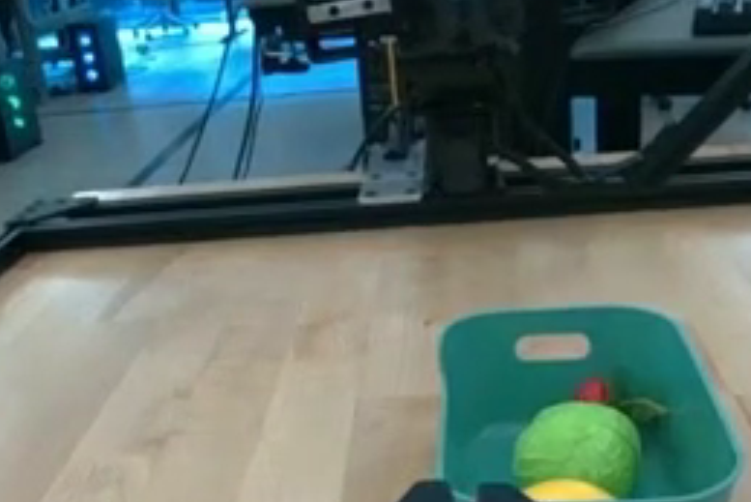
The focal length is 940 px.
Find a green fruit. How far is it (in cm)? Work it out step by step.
Pixel: (581, 442)
Endpoints: (518, 440), (639, 454)
Size in pixels = √((639 - 518)² + (454 - 440)²) = 122 px
Actual size ≈ 4.8 cm
Depth = focal length · actual size / size in pixels = 940 · 4.8 / 122 = 37.0 cm
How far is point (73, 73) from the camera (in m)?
5.16
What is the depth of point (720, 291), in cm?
58.0
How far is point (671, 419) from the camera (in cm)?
39.3
